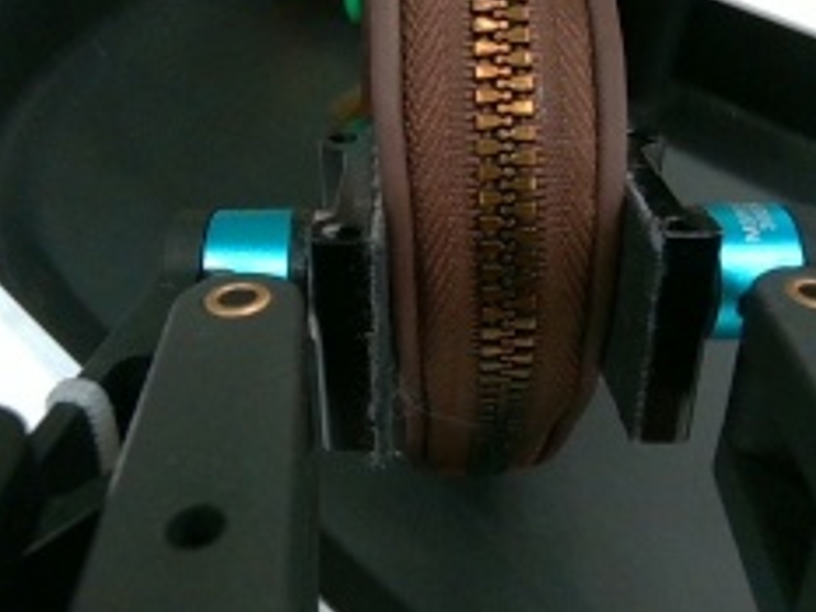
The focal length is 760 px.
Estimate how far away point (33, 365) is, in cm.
16.5
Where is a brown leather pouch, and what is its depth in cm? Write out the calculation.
Position in the image: (492, 22)
Edges: (379, 141), (624, 127)
Span in the image = sqrt((624 - 379)^2 + (141 - 127)^2) = 245 px
True span ≈ 3.0 cm
Distance = focal length * true span / span in the image = 760 * 3.0 / 245 = 9.3 cm
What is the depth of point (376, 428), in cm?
9.1
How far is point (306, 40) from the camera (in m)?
0.224
